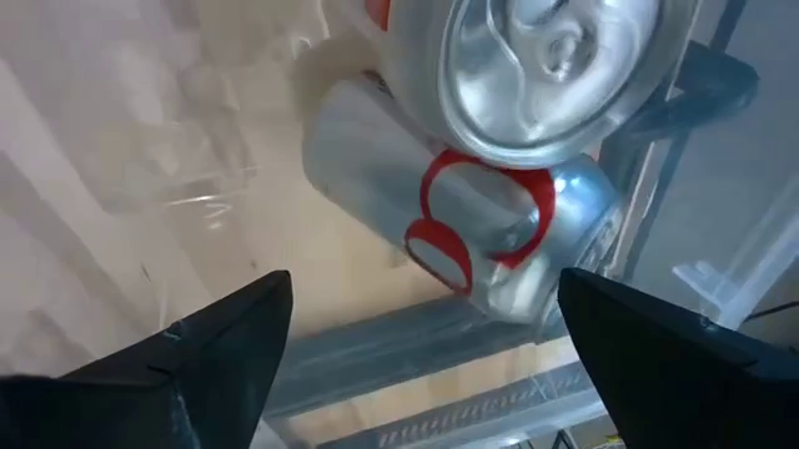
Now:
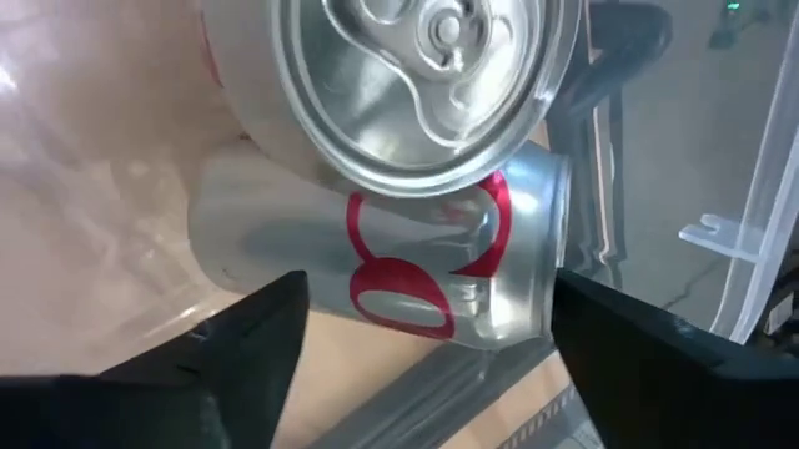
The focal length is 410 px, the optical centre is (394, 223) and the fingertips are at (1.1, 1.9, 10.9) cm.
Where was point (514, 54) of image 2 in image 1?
[605, 79]
